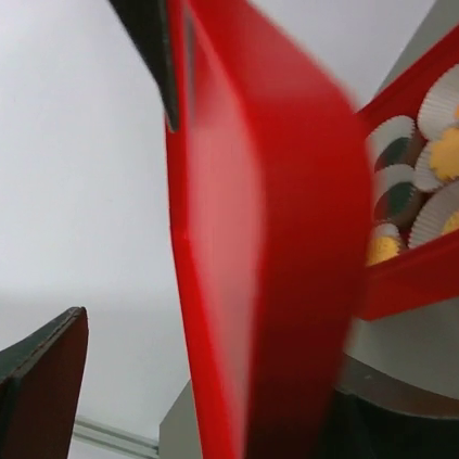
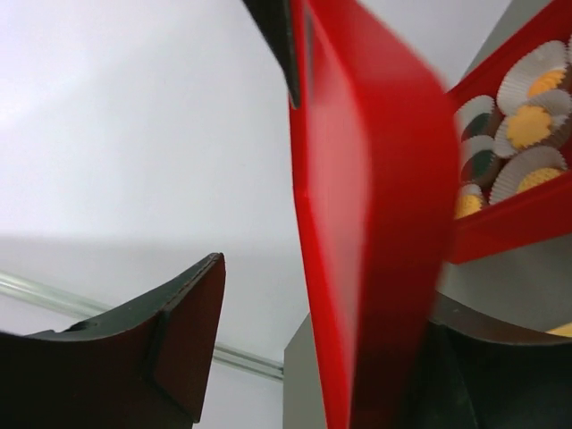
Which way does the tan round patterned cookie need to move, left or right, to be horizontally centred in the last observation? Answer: left
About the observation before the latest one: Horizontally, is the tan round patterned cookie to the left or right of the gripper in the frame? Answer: right
